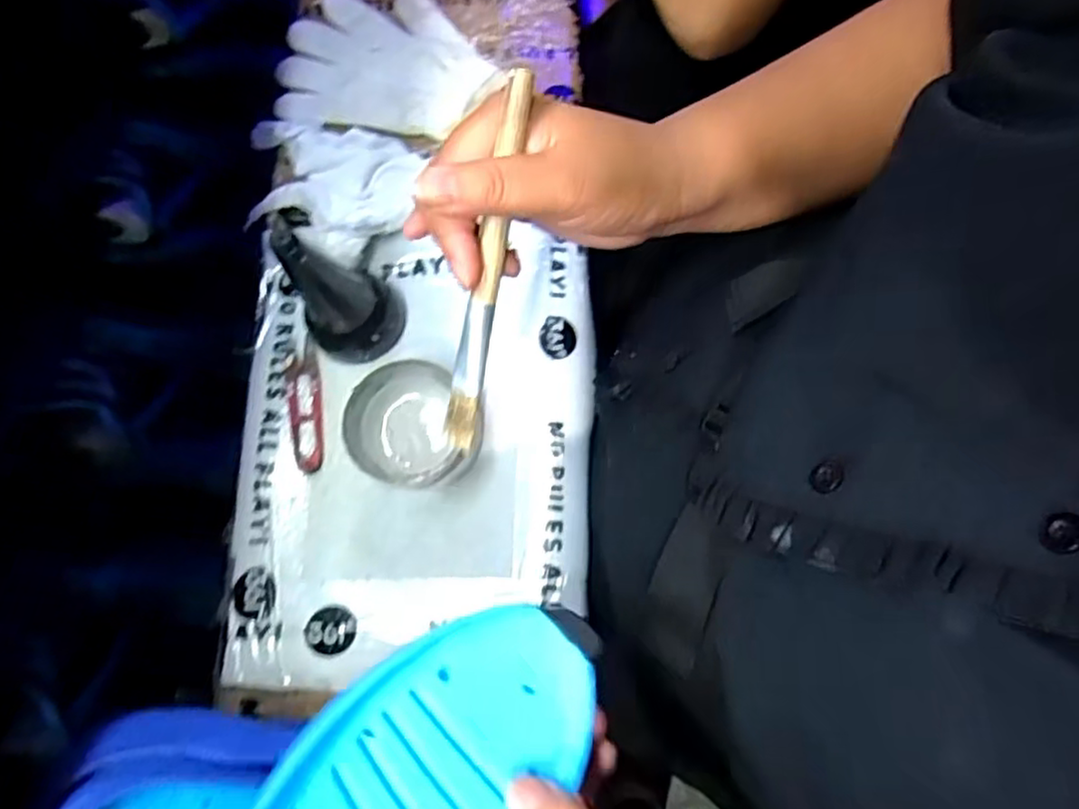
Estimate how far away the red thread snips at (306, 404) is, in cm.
50.3
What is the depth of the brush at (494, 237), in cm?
28.1
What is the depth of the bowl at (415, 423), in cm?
47.9
